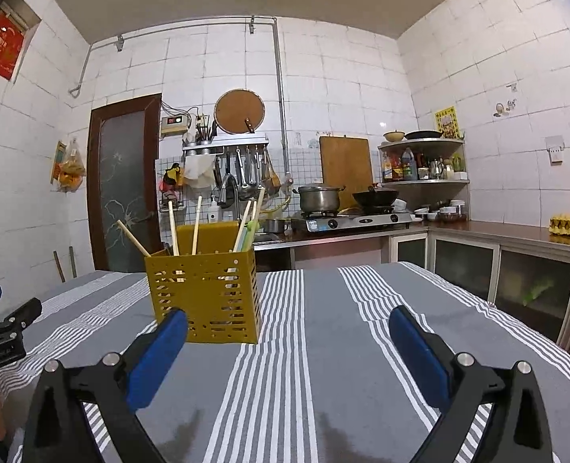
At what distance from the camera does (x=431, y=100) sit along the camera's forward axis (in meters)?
1.69

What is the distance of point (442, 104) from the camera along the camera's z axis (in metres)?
1.59

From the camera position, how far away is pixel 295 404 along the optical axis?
0.610 feet

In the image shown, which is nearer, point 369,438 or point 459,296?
point 369,438

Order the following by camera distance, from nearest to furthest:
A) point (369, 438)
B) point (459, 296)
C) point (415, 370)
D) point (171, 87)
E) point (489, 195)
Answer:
1. point (415, 370)
2. point (369, 438)
3. point (459, 296)
4. point (489, 195)
5. point (171, 87)

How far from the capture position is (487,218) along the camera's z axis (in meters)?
1.35

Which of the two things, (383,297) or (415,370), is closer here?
(415,370)

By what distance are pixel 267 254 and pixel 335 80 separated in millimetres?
1551

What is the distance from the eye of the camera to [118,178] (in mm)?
1487

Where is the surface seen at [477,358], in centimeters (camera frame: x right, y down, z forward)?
(21.4, 14.0, 18.3)

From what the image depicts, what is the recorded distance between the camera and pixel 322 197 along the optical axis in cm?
139.0

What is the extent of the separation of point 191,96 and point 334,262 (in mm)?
1522

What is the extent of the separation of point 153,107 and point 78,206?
3.147 ft

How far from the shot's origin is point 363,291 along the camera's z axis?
0.45 m

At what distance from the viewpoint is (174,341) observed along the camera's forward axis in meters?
0.09

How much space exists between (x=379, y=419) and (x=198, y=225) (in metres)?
0.35

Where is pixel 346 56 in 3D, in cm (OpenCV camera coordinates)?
(54.6, -158.0, 175.6)

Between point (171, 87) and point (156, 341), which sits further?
point (171, 87)

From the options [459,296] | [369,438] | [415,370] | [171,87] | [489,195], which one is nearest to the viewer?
[415,370]

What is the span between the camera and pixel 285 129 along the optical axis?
169.3 cm

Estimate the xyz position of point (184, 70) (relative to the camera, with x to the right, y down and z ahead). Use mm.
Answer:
(-781, -1243, 1491)

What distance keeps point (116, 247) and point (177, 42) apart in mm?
1726

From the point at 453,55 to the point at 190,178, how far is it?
2.28m
